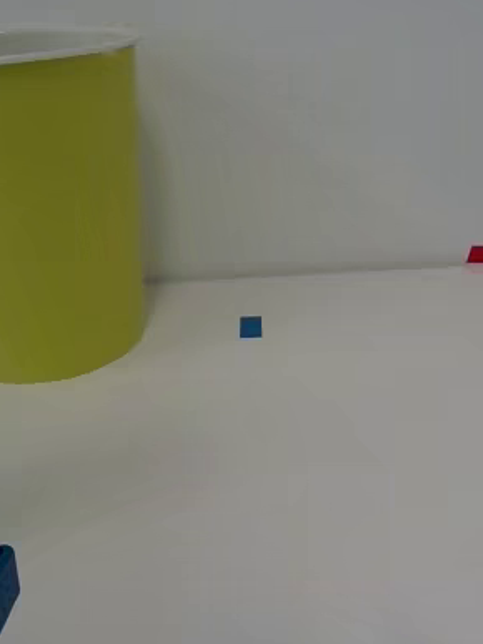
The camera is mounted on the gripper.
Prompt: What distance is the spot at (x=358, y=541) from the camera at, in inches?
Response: About 13.7 inches

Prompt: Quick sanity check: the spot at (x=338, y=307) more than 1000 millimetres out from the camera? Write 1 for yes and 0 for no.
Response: 0

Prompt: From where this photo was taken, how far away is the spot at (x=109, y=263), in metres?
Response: About 0.490 metres

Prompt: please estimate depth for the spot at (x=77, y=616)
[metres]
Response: About 0.311 metres

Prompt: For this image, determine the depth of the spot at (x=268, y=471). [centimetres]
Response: About 40.2 centimetres

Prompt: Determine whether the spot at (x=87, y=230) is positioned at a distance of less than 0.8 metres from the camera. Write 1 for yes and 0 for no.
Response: 1

